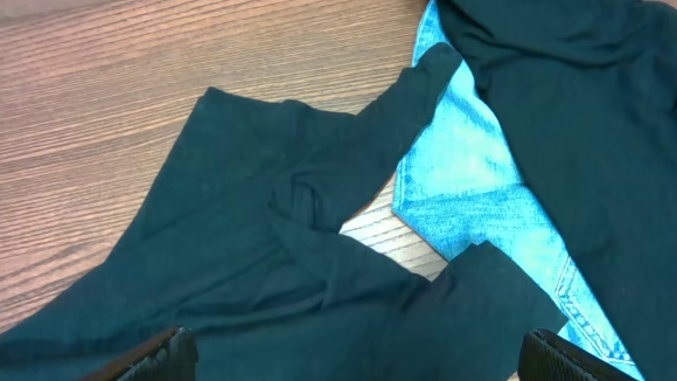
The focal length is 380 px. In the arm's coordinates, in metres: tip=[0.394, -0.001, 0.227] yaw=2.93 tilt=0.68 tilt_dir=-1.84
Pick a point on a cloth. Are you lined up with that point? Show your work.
Cloth: at (339, 339)
Spot straight below the gripper: (346, 317)
Gap right in the image ≈ -0.007 m
Gap up in the image ≈ -0.017 m
Image right, in the arm's axes = (cos(yaw), sin(yaw)) = (cos(2.93), sin(2.93)) = (-0.978, 0.210)
Image up, in the arm's axes = (-sin(yaw), cos(yaw)) = (-0.210, -0.978)
Move = gap right × image right + gap up × image up = -0.007 × (-0.978, 0.210) + (-0.017) × (-0.210, -0.978) = (0.010, 0.015) m
New position = tip + move = (0.394, -0.001) + (0.010, 0.015) = (0.404, 0.014) m
Length of the move = √(0.010² + 0.015²) = 0.018 m
Lined up (within 0.02 m)? 0.018 < 0.02, so yes
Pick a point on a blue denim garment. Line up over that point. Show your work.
Blue denim garment: at (466, 203)
Spot straight below the gripper: (346, 317)
Gap right in the image ≈ 0.105 m
Gap up in the image ≈ 0.098 m
Image right, in the arm's axes = (cos(yaw), sin(yaw)) = (cos(2.93), sin(2.93)) = (-0.978, 0.210)
Image up, in the arm's axes = (-sin(yaw), cos(yaw)) = (-0.210, -0.978)
Move = gap right × image right + gap up × image up = 0.105 × (-0.978, 0.210) + 0.098 × (-0.210, -0.978) = (-0.123, -0.074) m
New position = tip + move = (0.394, -0.001) + (-0.123, -0.074) = (0.271, -0.075) m
Length of the move = √((-0.123)² + (-0.074)²) = 0.144 m
Lined up to begin with (within 0.02 m)? 0.144 ≥ 0.02, so no
